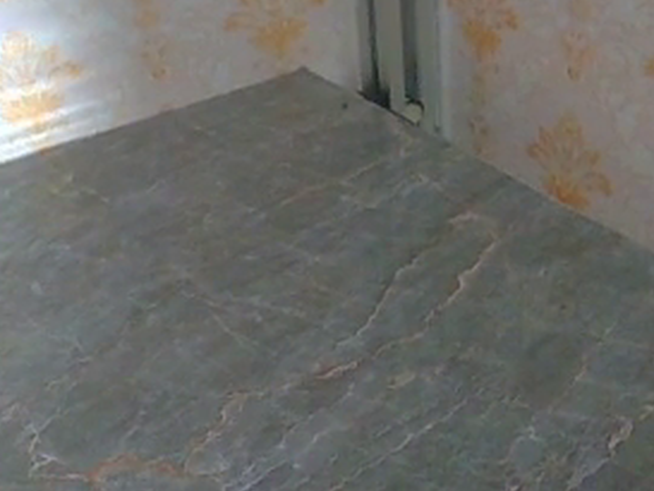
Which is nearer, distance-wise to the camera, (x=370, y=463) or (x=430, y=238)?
(x=370, y=463)

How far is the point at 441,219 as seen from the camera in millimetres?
390

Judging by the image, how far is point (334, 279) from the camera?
35.8cm

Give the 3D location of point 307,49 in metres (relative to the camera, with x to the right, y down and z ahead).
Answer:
(-0.013, -0.112, 0.555)

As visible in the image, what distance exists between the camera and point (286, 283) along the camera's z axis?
35.7 centimetres

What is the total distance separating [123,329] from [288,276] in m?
0.067

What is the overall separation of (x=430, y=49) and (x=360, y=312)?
252mm

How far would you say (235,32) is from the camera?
0.531m

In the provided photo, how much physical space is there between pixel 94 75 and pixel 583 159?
0.821 ft

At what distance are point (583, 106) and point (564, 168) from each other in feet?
0.118

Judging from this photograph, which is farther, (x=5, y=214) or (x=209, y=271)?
(x=5, y=214)

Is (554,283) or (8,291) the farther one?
(8,291)

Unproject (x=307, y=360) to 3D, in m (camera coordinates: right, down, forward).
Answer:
(-0.007, 0.038, 0.315)

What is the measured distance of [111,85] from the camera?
50.6 cm

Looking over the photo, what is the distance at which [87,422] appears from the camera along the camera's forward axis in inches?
11.53

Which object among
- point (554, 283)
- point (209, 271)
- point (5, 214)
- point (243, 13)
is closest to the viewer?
point (554, 283)

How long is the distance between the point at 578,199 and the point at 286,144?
144 mm

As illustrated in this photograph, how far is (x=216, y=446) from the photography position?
0.916 feet

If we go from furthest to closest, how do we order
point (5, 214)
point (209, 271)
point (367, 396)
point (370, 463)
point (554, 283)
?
1. point (5, 214)
2. point (209, 271)
3. point (554, 283)
4. point (367, 396)
5. point (370, 463)

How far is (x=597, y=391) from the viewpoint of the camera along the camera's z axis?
0.951 feet

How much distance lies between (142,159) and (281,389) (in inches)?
8.19

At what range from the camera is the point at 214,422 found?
0.947 ft

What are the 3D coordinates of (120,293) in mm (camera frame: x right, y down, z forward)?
(-81, 19, 363)
